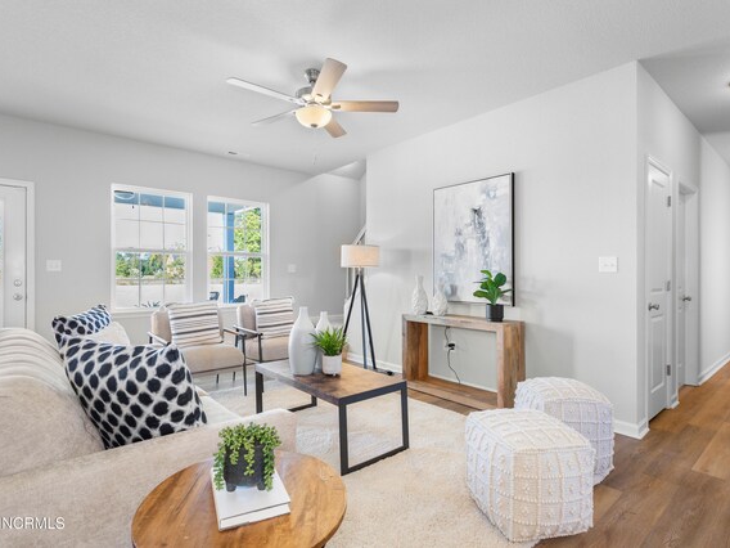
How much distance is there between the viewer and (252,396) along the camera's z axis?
12.8 feet

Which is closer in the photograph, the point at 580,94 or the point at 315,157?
the point at 580,94

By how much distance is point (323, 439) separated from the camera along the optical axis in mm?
2889

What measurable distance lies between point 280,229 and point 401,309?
239 cm

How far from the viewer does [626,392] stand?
3.04m

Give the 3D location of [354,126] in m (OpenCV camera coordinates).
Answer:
(-0.12, -1.56, 4.36)

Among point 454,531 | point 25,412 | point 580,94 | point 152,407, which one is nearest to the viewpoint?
point 25,412

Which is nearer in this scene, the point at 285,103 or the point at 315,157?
the point at 285,103

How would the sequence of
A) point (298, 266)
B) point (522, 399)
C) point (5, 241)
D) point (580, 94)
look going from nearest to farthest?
point (522, 399), point (580, 94), point (5, 241), point (298, 266)

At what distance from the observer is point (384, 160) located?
16.7 feet

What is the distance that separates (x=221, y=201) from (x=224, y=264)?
0.87m

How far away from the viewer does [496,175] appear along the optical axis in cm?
386

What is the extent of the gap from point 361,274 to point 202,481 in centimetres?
392

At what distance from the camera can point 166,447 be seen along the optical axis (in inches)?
55.3

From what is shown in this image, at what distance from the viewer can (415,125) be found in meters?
4.33

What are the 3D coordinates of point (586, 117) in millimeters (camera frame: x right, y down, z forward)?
(1755, -1237, 3263)

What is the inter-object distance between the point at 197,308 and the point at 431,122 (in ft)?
10.2

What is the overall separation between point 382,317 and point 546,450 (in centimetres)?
337

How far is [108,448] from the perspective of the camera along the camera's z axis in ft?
4.97

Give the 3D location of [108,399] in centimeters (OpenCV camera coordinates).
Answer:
(-91, 44, 144)

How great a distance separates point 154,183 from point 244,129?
145cm

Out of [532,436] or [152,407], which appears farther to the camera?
[532,436]

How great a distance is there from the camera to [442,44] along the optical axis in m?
2.80
